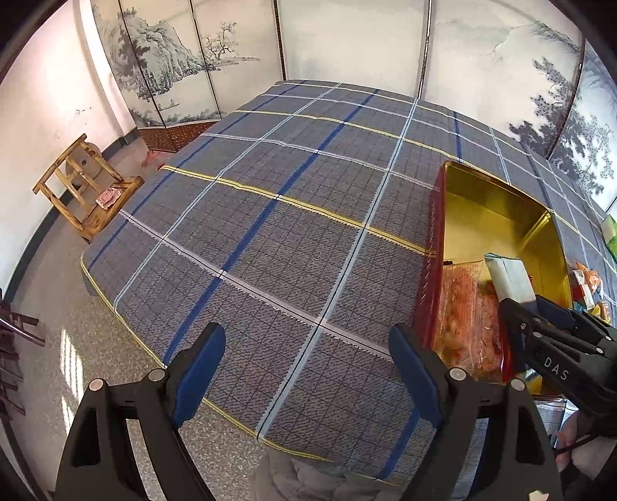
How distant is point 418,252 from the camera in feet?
0.710

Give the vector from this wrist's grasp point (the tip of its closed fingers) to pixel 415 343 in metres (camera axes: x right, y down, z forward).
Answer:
(0.045, -0.001, -0.044)

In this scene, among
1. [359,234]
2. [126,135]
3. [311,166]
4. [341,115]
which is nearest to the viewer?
[359,234]

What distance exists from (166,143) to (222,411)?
1841 mm

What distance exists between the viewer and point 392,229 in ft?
0.760

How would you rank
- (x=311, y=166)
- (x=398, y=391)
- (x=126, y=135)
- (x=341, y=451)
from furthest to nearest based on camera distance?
(x=126, y=135) > (x=311, y=166) > (x=398, y=391) > (x=341, y=451)

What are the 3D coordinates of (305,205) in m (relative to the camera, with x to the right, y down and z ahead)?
(-0.001, -0.061, 0.254)

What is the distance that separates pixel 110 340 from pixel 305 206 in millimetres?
1154

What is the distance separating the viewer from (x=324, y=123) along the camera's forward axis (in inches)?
14.26

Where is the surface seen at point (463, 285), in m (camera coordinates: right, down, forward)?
(0.124, 0.019, 0.158)

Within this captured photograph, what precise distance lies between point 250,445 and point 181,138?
5.625 ft

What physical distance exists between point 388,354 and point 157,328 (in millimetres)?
207

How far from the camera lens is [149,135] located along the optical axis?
1.349m

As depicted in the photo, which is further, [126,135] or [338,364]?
[126,135]

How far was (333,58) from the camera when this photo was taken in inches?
22.39

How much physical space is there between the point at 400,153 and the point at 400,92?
50.1 centimetres

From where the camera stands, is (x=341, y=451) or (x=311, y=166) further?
(x=311, y=166)

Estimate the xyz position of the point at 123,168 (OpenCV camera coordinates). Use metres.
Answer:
(-1.737, -0.888, 1.623)

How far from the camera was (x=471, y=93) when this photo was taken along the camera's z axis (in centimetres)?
44.8

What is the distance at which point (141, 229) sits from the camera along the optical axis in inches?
10.18

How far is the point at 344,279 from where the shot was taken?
20.6 centimetres

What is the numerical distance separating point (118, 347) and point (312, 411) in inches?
43.32

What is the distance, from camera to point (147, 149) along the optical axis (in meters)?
1.705

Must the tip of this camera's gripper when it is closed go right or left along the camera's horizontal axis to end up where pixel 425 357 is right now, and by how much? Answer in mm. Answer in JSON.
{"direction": "right", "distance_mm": 46}

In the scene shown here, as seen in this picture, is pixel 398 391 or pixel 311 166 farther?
pixel 311 166

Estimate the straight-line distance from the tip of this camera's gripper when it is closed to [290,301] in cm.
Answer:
6.9

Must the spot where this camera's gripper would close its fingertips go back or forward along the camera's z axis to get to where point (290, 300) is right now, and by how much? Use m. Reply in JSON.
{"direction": "forward", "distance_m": 0.068}
